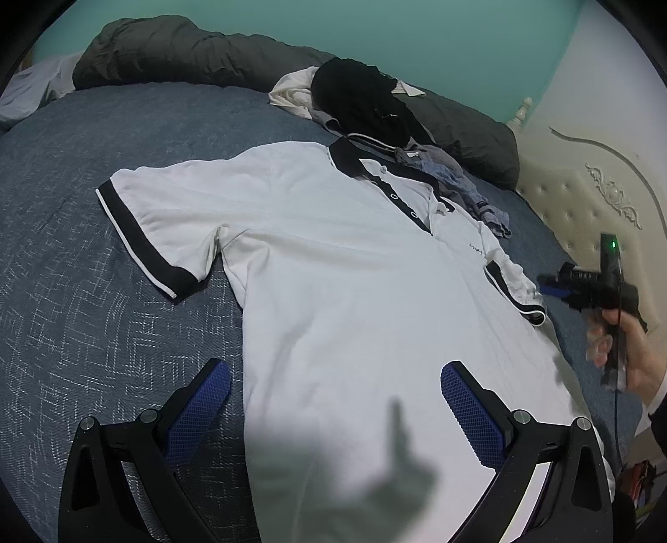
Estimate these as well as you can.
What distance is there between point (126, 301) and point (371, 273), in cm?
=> Best guess: 18.7 cm.
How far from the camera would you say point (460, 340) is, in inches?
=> Point (460, 340) sits about 8.1 in away.
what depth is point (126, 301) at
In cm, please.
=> Point (126, 301) sits about 12.2 cm away.
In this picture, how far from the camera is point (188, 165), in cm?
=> 22.7 cm, roughly.
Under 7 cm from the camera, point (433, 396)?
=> No
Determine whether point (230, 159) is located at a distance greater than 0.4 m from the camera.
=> No
